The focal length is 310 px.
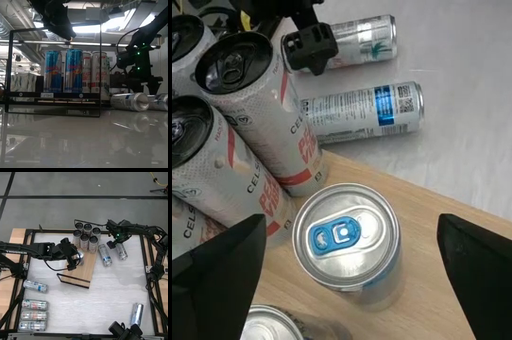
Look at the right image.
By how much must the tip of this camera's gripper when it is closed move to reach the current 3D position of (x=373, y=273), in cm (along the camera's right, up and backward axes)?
(1.1, -2.5, -2.5)

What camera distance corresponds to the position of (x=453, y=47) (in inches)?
17.08

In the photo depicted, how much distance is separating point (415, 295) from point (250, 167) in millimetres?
165

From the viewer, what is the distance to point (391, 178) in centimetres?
30.2

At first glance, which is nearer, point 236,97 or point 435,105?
point 236,97

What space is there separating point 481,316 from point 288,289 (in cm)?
21.4

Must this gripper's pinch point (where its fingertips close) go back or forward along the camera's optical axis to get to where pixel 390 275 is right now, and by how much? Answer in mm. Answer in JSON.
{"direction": "forward", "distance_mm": 38}

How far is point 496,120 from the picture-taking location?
1.201 feet

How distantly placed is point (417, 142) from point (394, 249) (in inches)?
9.90

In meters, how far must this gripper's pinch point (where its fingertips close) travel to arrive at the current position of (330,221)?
0.041

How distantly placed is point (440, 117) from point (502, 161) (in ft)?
0.284

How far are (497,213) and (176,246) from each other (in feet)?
0.953

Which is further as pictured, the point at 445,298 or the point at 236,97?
the point at 445,298

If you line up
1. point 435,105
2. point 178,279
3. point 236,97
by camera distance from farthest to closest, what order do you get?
point 435,105 → point 236,97 → point 178,279

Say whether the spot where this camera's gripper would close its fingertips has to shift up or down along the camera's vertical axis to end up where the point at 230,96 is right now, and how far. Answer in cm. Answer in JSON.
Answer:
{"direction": "up", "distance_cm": 6.5}

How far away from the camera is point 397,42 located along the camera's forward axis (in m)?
0.460

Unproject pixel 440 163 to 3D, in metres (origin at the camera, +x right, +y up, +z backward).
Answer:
(0.110, 0.007, -0.352)

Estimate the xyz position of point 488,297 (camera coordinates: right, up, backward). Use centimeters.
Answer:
(3.7, -3.3, -8.0)

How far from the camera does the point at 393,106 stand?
338 millimetres

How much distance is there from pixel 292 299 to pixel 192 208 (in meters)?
0.120

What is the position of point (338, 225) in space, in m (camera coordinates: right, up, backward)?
(-0.002, -0.027, -0.148)

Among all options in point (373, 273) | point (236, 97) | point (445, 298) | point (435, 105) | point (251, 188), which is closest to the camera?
point (373, 273)

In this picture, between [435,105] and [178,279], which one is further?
[435,105]

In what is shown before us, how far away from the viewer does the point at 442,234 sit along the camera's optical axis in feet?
0.340

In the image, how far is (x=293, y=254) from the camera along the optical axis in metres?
0.282

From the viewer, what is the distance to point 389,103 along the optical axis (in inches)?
13.31

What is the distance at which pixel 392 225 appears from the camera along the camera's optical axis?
14.3cm
